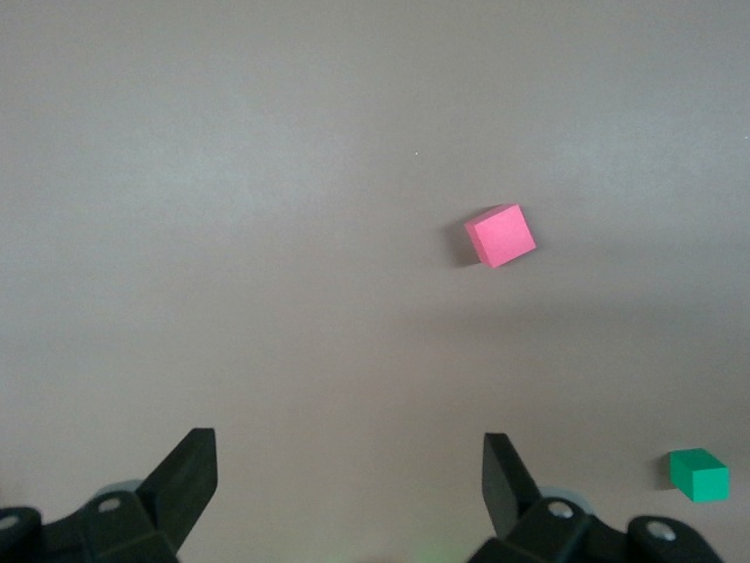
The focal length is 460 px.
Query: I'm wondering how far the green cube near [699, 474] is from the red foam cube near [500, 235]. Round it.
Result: About 17 inches
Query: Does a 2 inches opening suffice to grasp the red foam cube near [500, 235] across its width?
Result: Nope
